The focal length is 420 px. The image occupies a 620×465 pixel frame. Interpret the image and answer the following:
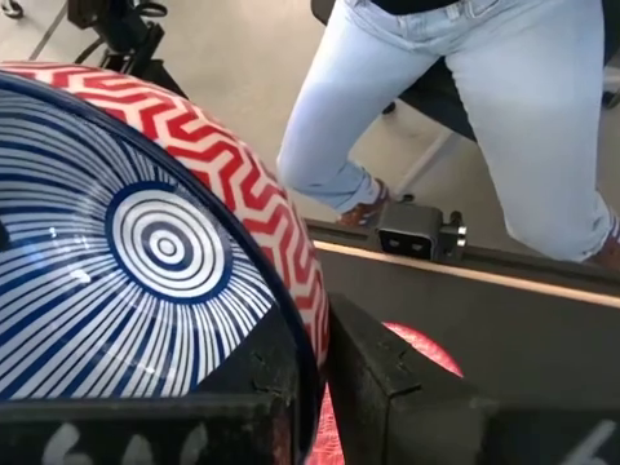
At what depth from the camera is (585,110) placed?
633 millimetres

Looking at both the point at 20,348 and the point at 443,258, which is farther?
the point at 443,258

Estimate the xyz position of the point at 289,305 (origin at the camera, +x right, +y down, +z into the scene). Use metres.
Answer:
(-0.004, 0.013, 0.077)

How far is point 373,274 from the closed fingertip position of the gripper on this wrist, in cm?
26.6

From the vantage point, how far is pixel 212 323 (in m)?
0.132

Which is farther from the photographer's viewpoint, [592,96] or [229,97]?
[229,97]

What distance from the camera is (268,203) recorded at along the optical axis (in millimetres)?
81

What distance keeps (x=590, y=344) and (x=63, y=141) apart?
1.125ft

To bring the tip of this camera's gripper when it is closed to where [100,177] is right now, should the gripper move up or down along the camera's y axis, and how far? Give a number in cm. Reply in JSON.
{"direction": "up", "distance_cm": 3.6}

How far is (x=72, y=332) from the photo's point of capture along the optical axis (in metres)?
0.134

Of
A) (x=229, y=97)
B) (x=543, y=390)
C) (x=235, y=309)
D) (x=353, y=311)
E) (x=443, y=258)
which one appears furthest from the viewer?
(x=229, y=97)

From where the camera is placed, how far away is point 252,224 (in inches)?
2.90

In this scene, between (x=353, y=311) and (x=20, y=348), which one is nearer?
(x=353, y=311)

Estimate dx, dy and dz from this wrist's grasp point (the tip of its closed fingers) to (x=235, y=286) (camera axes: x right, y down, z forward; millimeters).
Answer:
(-23, -4, 15)

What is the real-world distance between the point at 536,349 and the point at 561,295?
0.149ft

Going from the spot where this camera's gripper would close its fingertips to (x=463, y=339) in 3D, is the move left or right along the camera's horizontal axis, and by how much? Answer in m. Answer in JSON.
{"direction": "right", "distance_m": 0.115}

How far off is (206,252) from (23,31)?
9.618ft

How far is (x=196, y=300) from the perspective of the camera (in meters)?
0.133

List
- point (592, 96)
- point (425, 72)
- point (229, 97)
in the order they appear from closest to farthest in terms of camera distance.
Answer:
point (592, 96) → point (425, 72) → point (229, 97)

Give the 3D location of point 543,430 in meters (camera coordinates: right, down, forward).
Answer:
(0.020, 0.017, 0.037)

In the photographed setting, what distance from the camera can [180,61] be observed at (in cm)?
197.0

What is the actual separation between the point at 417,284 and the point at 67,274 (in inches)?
11.09

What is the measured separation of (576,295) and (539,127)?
1.324 feet

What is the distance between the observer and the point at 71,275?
0.134m

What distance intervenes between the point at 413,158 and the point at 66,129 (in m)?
1.296

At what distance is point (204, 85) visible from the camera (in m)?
1.836

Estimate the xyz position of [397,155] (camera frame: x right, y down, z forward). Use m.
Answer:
(0.271, -0.242, 1.349)
